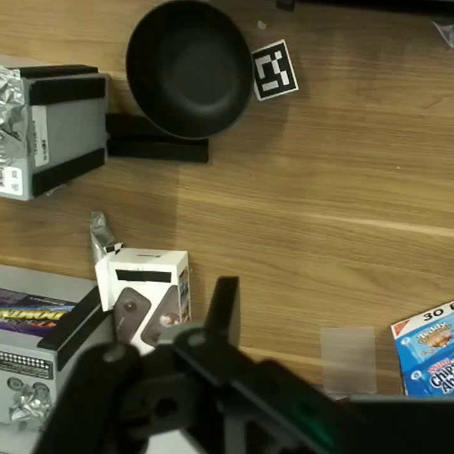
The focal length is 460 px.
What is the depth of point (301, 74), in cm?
64.7
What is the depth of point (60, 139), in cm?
57.5
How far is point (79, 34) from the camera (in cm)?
67.1
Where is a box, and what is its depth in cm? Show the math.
Location: (147, 297)
Endpoints: (102, 302), (189, 297)
Span in the image = √((189 − 102)² + (302 − 297)²) = 87 px
Physical span ≈ 14.3 cm
Distance = focal length × physical span ÷ span in the image = 460 × 14.3 ÷ 87 = 75.6 cm
